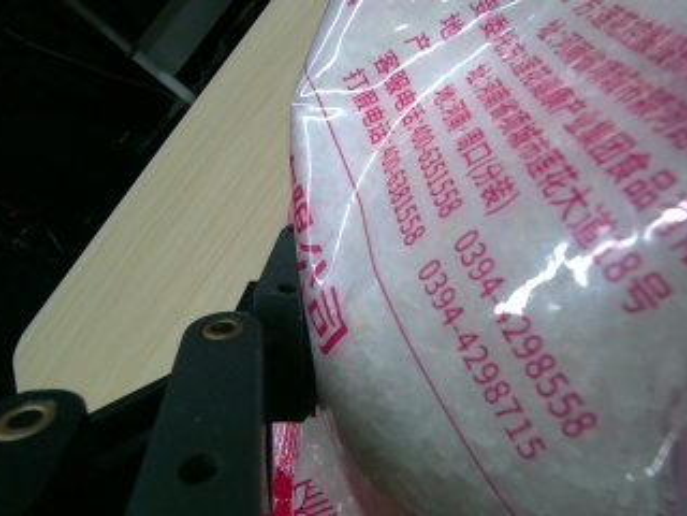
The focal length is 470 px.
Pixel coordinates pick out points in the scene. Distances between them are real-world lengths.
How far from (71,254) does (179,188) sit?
4.180 ft

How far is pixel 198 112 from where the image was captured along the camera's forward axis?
1.480 ft

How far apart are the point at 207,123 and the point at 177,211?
3.61 inches

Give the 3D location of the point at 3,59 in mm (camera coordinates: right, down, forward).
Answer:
(-906, -531, 1295)

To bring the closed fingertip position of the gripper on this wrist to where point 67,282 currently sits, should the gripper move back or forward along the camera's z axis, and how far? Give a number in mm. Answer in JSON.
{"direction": "forward", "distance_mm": 350}

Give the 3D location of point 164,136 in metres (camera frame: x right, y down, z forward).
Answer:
(-0.585, -0.398, 1.562)

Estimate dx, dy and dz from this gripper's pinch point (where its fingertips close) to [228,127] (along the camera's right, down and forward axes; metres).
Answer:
(-0.114, -0.113, 0.292)

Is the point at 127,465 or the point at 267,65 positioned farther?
the point at 267,65

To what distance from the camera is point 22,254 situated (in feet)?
4.197

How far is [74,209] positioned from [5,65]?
1.349 ft

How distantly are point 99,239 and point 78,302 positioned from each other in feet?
0.209

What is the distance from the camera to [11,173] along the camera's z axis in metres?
1.351

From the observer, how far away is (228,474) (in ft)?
0.152

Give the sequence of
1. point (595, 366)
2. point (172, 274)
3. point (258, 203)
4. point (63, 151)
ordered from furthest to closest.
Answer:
point (63, 151) → point (172, 274) → point (258, 203) → point (595, 366)

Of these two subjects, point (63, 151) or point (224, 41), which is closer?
point (63, 151)

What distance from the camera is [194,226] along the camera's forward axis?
367mm

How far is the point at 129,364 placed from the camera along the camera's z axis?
13.39 inches

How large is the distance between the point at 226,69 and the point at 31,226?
1250mm

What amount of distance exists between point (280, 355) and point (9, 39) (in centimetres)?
161.1

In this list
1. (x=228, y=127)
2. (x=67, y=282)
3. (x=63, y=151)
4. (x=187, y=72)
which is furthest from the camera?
(x=187, y=72)

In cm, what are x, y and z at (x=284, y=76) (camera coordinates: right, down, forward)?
(-4.8, -14.9, 38.5)

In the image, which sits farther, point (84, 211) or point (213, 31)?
point (213, 31)

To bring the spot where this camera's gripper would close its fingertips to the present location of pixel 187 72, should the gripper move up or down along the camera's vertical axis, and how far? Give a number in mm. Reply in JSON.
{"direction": "up", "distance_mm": 616}

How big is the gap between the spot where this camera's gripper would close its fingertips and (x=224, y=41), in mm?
1794

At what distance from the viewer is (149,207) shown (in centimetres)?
42.6

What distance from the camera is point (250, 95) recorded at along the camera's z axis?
0.405m

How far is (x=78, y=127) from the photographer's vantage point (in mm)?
1402
